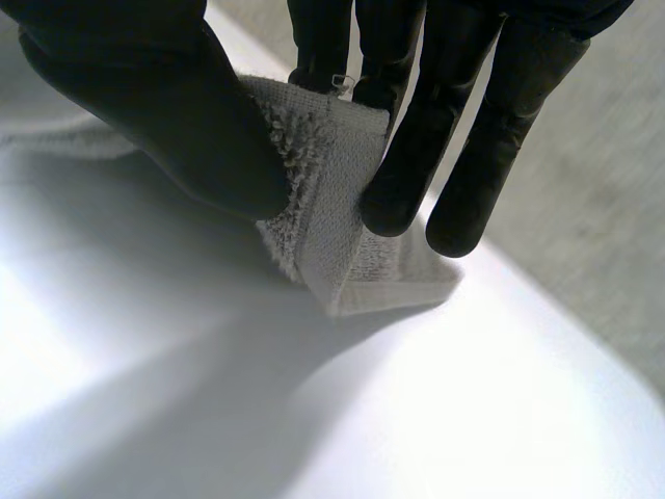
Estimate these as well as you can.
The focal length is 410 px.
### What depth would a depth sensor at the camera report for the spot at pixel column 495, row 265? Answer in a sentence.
The depth is 62.2 centimeters.

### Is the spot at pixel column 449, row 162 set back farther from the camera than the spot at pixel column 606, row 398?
Yes

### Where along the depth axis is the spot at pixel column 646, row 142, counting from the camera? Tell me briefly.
Looks like 53.0 centimeters.

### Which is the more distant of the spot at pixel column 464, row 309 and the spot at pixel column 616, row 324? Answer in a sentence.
The farther one is the spot at pixel column 616, row 324.

